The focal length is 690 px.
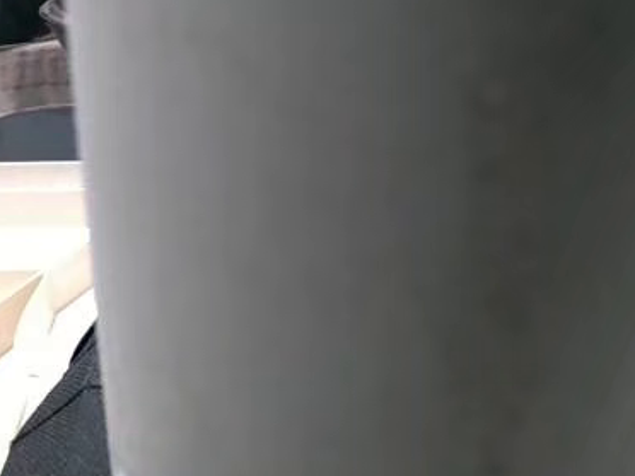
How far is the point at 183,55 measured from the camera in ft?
0.153

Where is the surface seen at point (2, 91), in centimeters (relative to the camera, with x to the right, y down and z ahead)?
(-46.4, -21.8, 97.3)

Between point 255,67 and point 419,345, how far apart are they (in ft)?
0.076

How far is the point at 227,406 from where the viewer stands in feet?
0.186

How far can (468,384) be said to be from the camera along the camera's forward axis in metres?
0.054

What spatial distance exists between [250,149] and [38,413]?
50mm

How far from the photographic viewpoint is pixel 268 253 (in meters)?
0.050

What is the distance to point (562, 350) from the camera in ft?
0.173

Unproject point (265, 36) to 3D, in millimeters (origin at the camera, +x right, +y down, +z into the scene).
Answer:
(-3, -13, 44)

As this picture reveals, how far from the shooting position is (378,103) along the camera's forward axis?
45 mm

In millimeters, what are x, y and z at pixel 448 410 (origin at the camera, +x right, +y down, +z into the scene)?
(10, 13, 54)

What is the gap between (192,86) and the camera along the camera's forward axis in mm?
47

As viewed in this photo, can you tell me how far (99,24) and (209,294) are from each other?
2.2 cm

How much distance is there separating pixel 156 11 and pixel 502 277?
3.0cm

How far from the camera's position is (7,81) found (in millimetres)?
970

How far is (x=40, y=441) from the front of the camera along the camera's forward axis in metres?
0.074

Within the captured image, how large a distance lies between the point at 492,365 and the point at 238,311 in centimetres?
1.9
